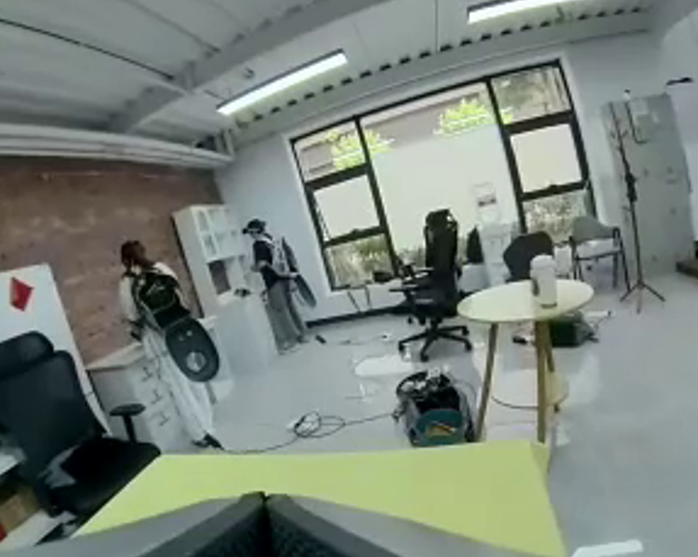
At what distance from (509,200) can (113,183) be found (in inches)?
245.73

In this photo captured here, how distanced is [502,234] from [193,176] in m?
5.266

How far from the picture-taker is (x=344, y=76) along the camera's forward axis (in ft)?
19.390

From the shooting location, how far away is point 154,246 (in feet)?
15.675

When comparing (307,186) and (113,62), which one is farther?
(307,186)

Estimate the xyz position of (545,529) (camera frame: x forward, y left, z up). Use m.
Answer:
(0.557, -0.365, -0.415)

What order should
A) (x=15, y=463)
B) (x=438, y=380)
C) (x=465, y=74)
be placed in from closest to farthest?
(x=15, y=463) < (x=438, y=380) < (x=465, y=74)

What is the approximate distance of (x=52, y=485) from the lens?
4.931ft

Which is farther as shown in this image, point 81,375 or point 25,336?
point 81,375

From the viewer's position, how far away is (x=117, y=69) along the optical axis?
3.168 metres

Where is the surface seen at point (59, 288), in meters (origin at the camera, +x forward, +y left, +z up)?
(3.106, 2.953, -0.041)

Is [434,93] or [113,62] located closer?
[113,62]

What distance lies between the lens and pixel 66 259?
10.781 feet

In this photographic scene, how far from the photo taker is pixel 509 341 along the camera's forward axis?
4236mm

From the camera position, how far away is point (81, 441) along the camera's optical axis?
1.915 metres

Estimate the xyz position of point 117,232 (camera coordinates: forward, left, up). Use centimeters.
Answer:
(414.4, 289.0, 65.5)

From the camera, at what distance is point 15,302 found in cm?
195.3

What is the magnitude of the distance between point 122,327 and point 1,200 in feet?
6.542

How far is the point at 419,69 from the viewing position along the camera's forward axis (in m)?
5.945

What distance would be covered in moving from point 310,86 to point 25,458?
6243 mm

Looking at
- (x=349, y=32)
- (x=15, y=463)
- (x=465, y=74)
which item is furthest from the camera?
(x=465, y=74)

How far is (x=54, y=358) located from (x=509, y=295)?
3.007m

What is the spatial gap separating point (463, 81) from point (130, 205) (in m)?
5.716
